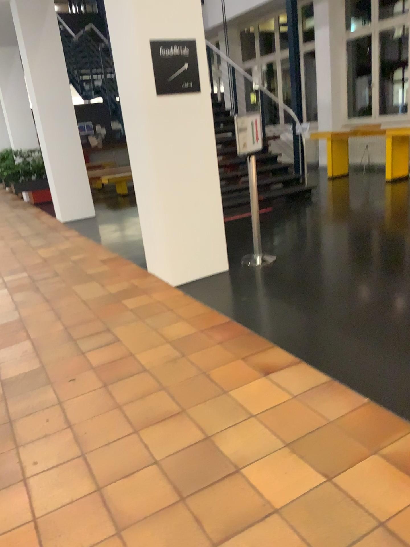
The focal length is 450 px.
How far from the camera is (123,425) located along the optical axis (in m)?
2.18

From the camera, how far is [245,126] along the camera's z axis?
3.96m

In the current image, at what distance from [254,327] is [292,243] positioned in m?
1.49

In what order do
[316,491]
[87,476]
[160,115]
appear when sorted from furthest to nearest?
[160,115] → [87,476] → [316,491]

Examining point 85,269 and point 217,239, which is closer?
point 217,239

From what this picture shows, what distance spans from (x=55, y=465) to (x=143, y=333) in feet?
4.14

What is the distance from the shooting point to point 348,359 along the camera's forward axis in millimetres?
2514

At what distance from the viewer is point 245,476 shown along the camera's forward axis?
1785 millimetres

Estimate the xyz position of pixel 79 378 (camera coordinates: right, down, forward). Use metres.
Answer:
(-0.74, 0.65, 2.66)

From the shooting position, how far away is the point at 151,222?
4.06 m

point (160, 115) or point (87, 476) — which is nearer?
point (87, 476)

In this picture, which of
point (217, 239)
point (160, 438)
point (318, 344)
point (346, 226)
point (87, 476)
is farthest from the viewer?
point (346, 226)

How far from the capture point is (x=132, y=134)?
3734 millimetres

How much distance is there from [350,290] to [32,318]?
2490 mm

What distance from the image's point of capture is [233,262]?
411cm

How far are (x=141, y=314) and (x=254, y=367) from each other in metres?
1.19

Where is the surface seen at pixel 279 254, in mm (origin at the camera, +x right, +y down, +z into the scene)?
(686, -120, 4098)

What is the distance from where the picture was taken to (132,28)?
347 cm

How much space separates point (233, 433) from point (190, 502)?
427 mm

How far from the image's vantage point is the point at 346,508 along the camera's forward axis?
1.56 metres

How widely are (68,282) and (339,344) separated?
274 centimetres

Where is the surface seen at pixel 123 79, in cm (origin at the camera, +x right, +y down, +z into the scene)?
(-65, -153, 368)

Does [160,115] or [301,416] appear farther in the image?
[160,115]
